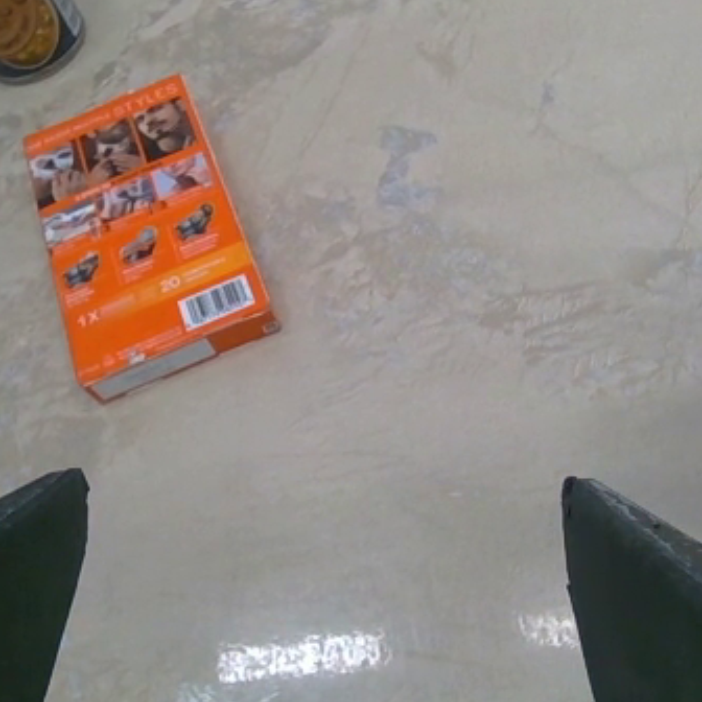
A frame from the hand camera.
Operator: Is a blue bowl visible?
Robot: no
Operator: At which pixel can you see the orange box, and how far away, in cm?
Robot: (141, 237), 41.8 centimetres
